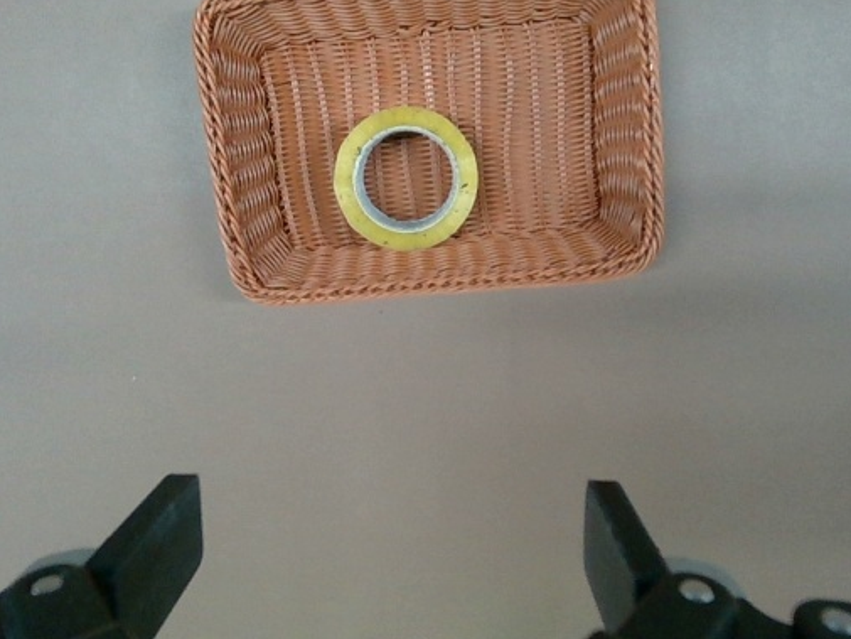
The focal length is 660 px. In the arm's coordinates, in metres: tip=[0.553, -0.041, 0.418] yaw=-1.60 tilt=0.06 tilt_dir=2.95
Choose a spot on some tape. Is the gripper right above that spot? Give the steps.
Tape: pixel (398, 235)
Spot straight below the gripper: (427, 279)
Offset right in the picture ≈ -0.022 m
Offset up in the picture ≈ 0.035 m
Picture right, in the arm's axes = (cos(yaw), sin(yaw)) = (cos(-1.60), sin(-1.60)) = (-0.029, -1.000)
Picture up, in the arm's axes = (-sin(yaw), cos(yaw)) = (1.000, -0.029)
Move = offset right × picture right + offset up × picture up = -0.022 × (-0.029, -1.000) + 0.035 × (1.000, -0.029) = (0.036, 0.021) m
New position = tip + move = (0.553, -0.041) + (0.036, 0.021) = (0.589, -0.020) m
Distance to move = √(0.036² + 0.021²) = 0.042 m
Lined up (within 0.02 m)? 0.042 ≥ 0.02, so no
